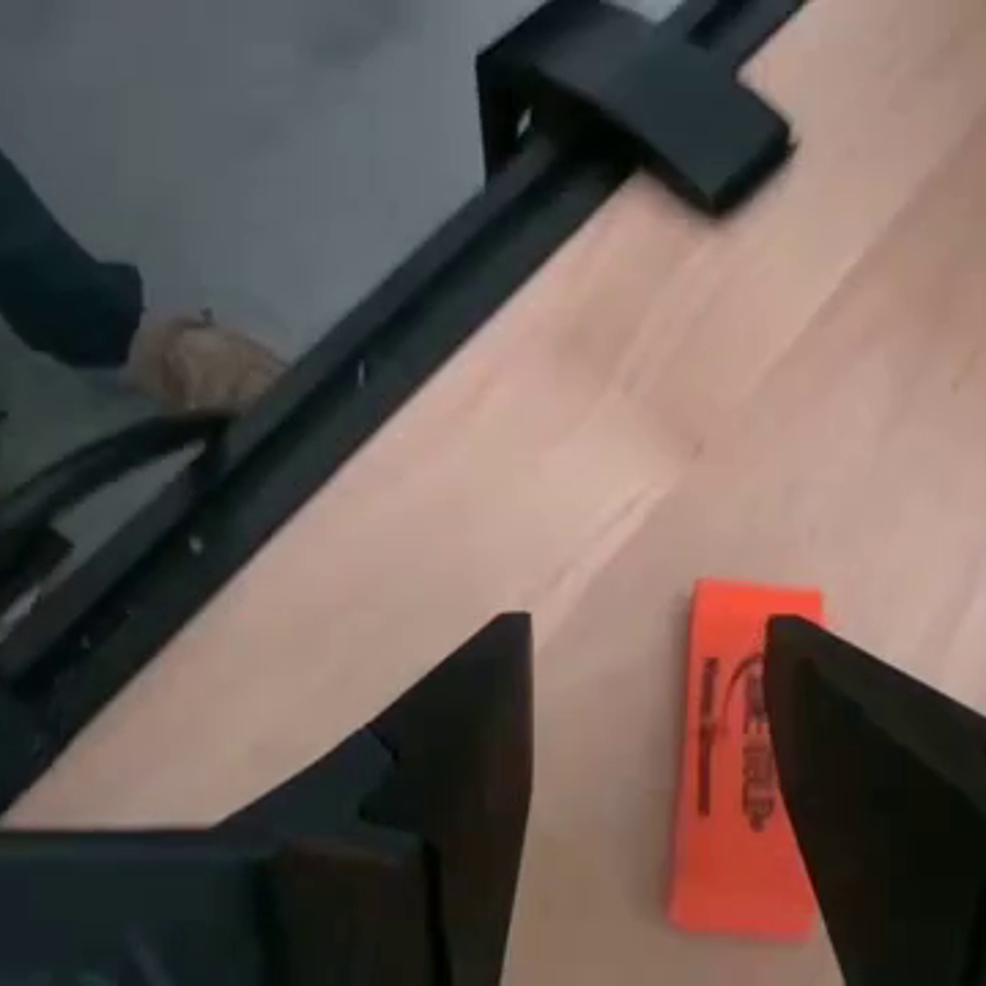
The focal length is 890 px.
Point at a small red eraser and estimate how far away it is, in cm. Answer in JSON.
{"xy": [740, 888], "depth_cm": 12.0}
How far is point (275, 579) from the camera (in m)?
0.137
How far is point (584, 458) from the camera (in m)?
0.145
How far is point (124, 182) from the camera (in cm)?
103.4
